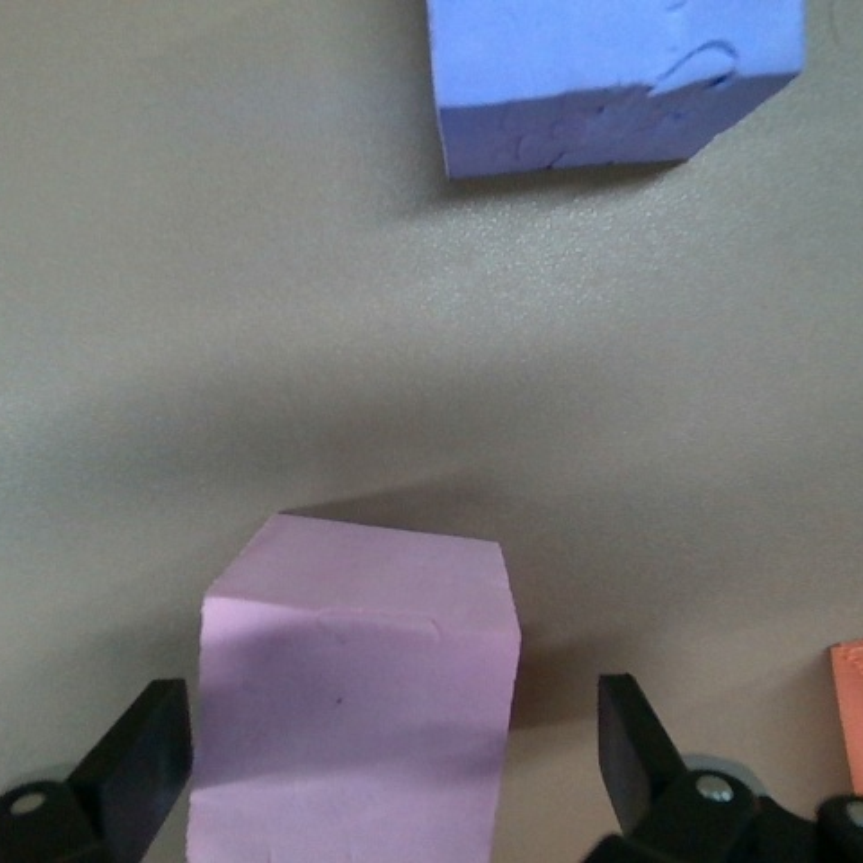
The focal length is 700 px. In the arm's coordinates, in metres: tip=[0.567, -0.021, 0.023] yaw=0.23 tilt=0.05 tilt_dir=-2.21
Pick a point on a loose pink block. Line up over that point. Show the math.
Loose pink block: pixel (356, 694)
Spot straight below the gripper: (394, 687)
Gap right in the picture ≈ -0.005 m
Gap up in the picture ≈ 0.014 m
Picture right, in the arm's axes = (cos(yaw), sin(yaw)) = (cos(0.23), sin(0.23)) = (0.974, 0.228)
Picture up, in the arm's axes = (-sin(yaw), cos(yaw)) = (-0.228, 0.974)
Move = gap right × picture right + gap up × picture up = -0.005 × (0.974, 0.228) + 0.014 × (-0.228, 0.974) = (-0.008, 0.012) m
Goal = tip + move = (0.567, -0.021) + (-0.008, 0.012) = (0.559, -0.009) m
Length of the move = √((-0.008)² + 0.012²) = 0.014 m
Already lined up (within 0.02 m)? 0.014 < 0.02, so yes
